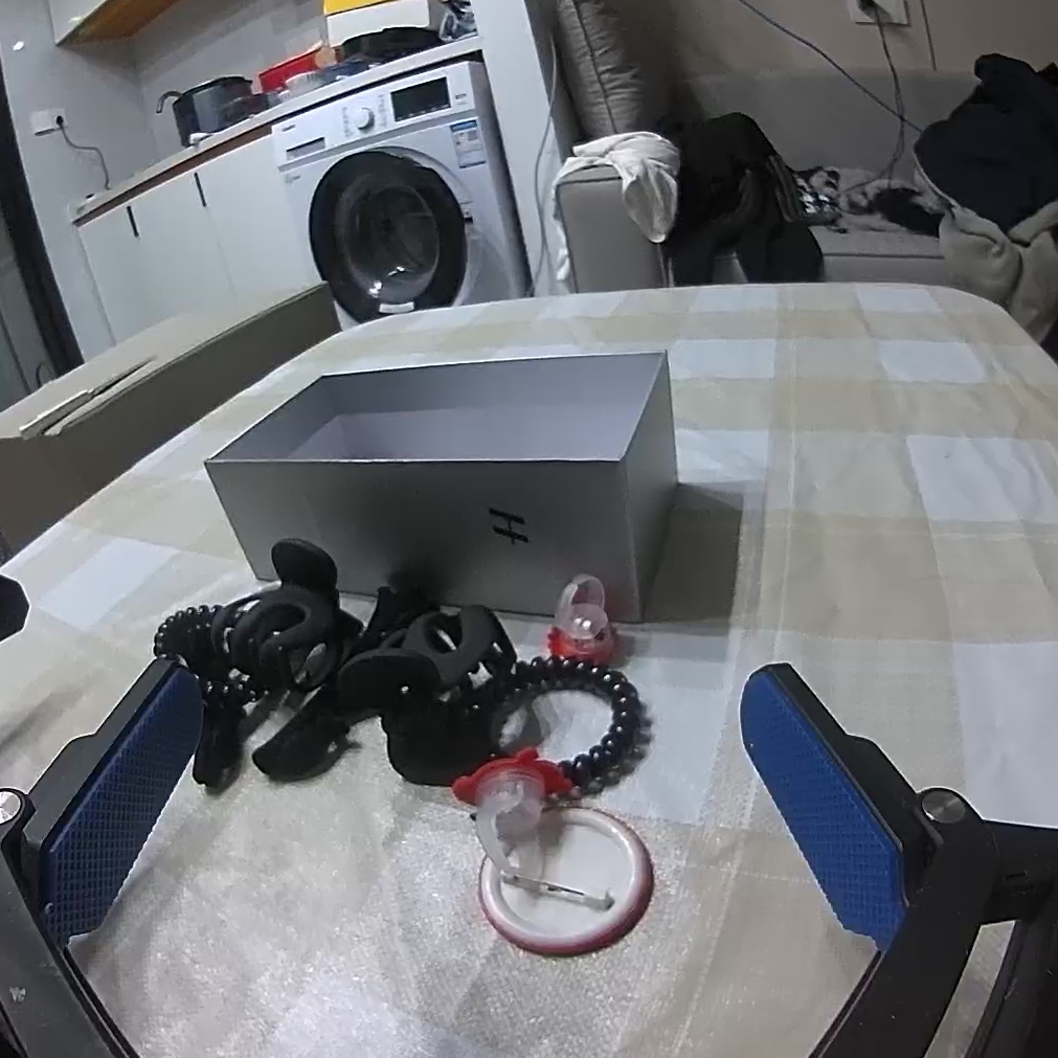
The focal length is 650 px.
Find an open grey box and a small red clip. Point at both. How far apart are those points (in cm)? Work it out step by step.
Open grey box: pixel (457, 486), depth ≈ 21.4 cm
Small red clip: pixel (588, 622), depth ≈ 20.3 cm
Gap across the image ≈ 6.1 cm
Depth gap = 21.4 − 20.3 = 1.1 cm
Distance = √(gap across the image² + depth gap²) = √(6.1² + 1.1²) = 6.2 cm
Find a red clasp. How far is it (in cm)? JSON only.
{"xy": [567, 878], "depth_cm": 13.6}
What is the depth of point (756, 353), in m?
0.403
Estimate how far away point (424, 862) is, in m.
0.150
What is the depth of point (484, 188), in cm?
136.1
